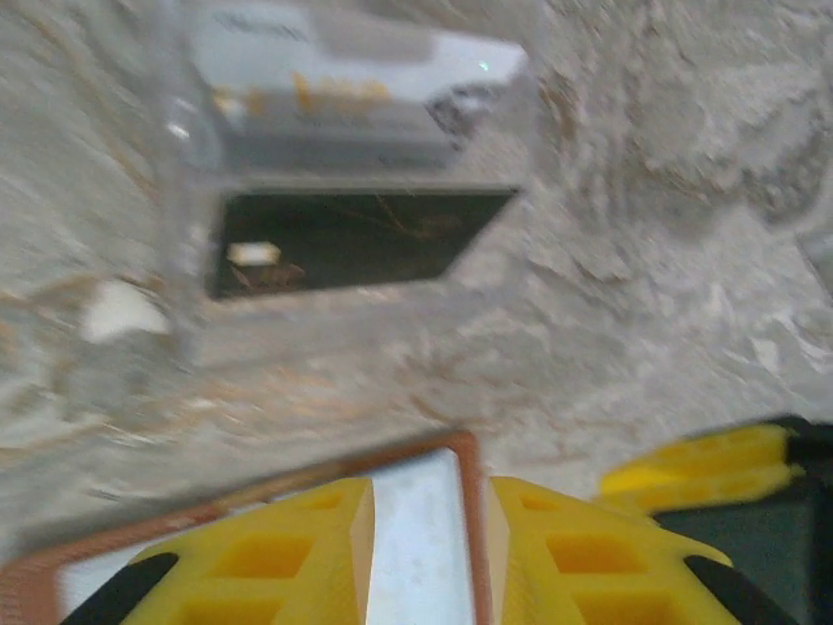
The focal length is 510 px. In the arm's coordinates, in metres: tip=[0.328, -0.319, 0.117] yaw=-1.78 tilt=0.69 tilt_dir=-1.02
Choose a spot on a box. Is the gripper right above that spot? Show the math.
Box: pixel (345, 149)
Spot straight below the gripper: (286, 416)
Offset right in the image ~ 0.004 m
Offset up in the image ~ 0.082 m
Image right, in the arm's axes = (cos(yaw), sin(yaw)) = (cos(-1.78), sin(-1.78)) = (-0.208, -0.978)
Image up, in the arm's axes = (-sin(yaw), cos(yaw)) = (0.978, -0.208)
Move = offset right * image right + offset up * image up = 0.004 * (-0.208, -0.978) + 0.082 * (0.978, -0.208) = (0.079, -0.021) m
Goal = tip + move = (0.328, -0.319) + (0.079, -0.021) = (0.407, -0.340) m
Length of the move = sqrt(0.079**2 + (-0.021)**2) = 0.082 m
Lined up (within 0.02 m)? 0.082 >= 0.02, so no
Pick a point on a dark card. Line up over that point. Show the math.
Dark card: pixel (284, 241)
Spot straight below the gripper: (286, 416)
Offset right in the image ~ -0.011 m
Offset up in the image ~ 0.056 m
Image right, in the arm's axes = (cos(yaw), sin(yaw)) = (cos(-1.78), sin(-1.78)) = (-0.208, -0.978)
Image up, in the arm's axes = (-sin(yaw), cos(yaw)) = (0.978, -0.208)
Move = offset right * image right + offset up * image up = -0.011 * (-0.208, -0.978) + 0.056 * (0.978, -0.208) = (0.057, -0.001) m
Goal = tip + move = (0.328, -0.319) + (0.057, -0.001) = (0.385, -0.320) m
Length of the move = sqrt(0.057**2 + (-0.001)**2) = 0.057 m
Lined up already (within 0.02 m)? 0.057 >= 0.02, so no
